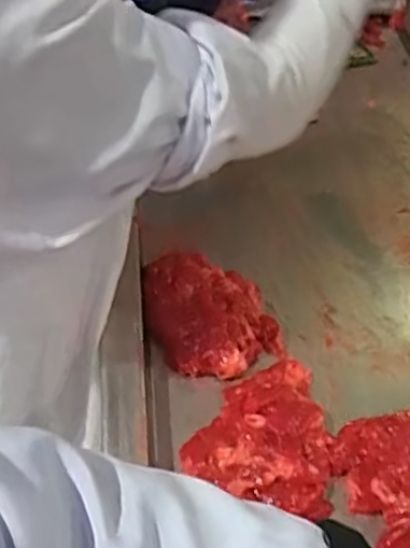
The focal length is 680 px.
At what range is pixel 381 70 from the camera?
3.311 ft

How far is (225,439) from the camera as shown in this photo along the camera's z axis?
61.3 cm

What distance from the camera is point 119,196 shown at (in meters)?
0.495

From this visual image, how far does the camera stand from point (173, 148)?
487 millimetres

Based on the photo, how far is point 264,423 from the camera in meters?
0.623

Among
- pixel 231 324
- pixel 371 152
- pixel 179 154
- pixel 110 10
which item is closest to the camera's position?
pixel 110 10

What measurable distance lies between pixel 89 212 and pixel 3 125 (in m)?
0.092

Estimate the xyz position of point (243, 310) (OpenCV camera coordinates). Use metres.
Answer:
(0.040, 0.038, 0.696)

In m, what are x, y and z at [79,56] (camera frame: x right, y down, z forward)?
(-0.072, -0.125, 0.404)

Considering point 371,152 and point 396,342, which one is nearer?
point 396,342

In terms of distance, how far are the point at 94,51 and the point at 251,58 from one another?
15.3 cm

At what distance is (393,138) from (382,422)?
45.1cm

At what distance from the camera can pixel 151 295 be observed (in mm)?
701

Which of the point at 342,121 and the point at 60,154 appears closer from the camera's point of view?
the point at 60,154

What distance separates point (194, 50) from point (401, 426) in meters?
0.379

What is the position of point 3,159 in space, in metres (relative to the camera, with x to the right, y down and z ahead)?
(-0.126, -0.072, 0.445)

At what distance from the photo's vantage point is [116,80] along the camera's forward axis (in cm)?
42.8

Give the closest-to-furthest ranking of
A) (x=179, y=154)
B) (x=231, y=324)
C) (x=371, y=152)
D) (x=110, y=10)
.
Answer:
(x=110, y=10) → (x=179, y=154) → (x=231, y=324) → (x=371, y=152)

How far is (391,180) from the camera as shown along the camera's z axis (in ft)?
2.883

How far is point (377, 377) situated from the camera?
0.696 meters

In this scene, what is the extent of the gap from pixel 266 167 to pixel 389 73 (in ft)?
0.923

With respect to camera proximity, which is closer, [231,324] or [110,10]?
[110,10]

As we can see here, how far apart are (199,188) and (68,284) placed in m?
0.331
